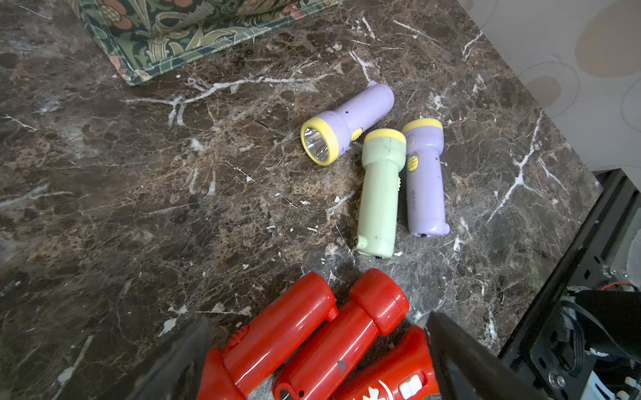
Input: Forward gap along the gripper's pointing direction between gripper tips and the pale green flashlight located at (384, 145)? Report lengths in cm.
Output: 16.2
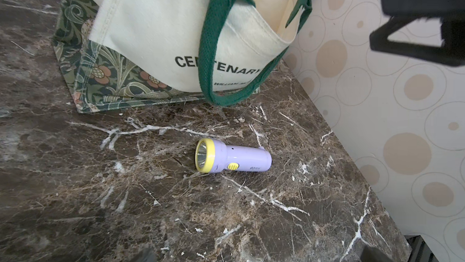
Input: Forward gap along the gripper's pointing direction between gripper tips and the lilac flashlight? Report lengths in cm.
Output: 17.8
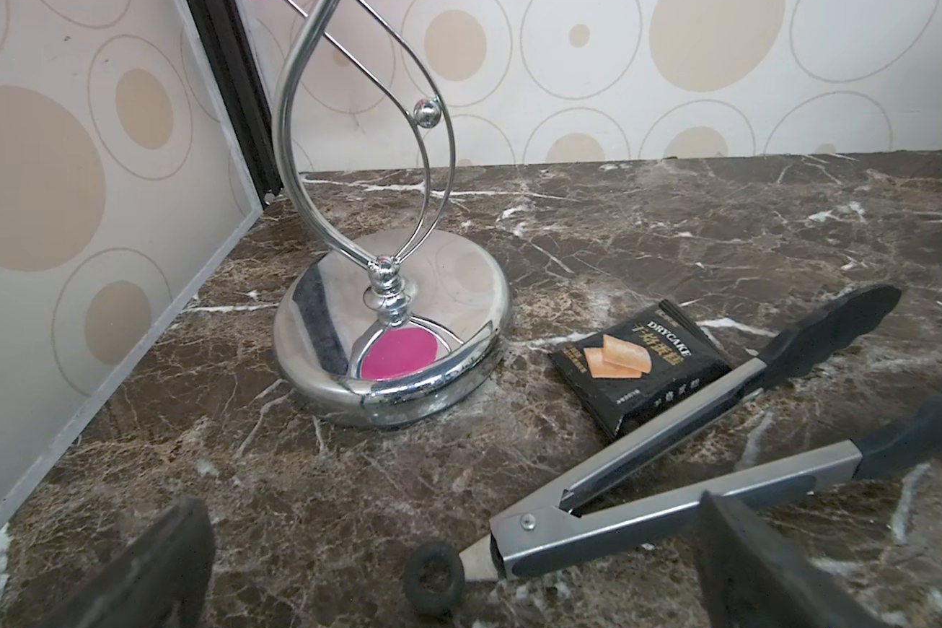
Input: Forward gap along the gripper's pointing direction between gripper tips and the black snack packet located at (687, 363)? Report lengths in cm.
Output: 12.4
